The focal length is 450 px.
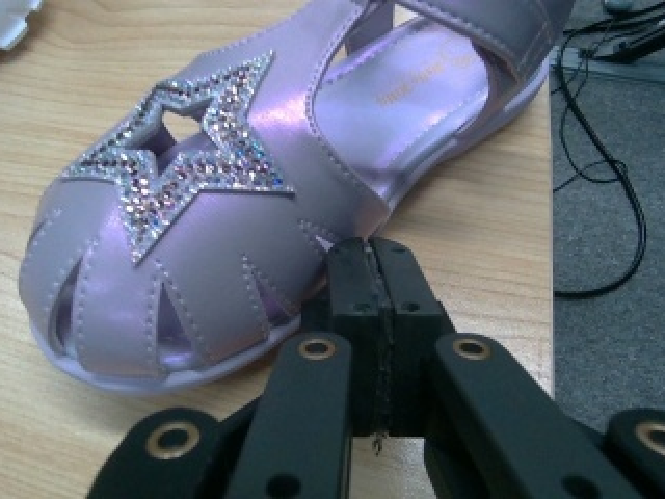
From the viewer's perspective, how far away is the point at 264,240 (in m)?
0.100

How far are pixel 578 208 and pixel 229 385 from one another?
977 mm

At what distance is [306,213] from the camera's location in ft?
0.338

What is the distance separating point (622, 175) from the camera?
956 millimetres

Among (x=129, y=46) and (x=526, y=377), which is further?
(x=129, y=46)

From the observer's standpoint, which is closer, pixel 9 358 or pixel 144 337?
pixel 144 337

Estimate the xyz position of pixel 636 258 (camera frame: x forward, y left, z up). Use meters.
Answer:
(0.857, -0.577, -0.017)

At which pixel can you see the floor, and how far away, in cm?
(614, 208), 91.7 cm

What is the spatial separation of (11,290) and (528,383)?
13.5cm

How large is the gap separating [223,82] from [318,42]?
23mm

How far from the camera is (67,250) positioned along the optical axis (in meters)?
0.092

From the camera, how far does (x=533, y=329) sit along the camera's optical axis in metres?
0.121

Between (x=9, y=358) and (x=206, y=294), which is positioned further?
(x=9, y=358)

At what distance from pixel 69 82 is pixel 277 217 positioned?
5.19 inches

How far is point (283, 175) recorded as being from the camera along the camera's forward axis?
0.324ft

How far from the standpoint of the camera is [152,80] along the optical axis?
175 millimetres

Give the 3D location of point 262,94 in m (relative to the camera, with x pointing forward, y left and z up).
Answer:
(0.099, 0.015, 0.034)

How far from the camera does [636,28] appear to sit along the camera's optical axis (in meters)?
1.206
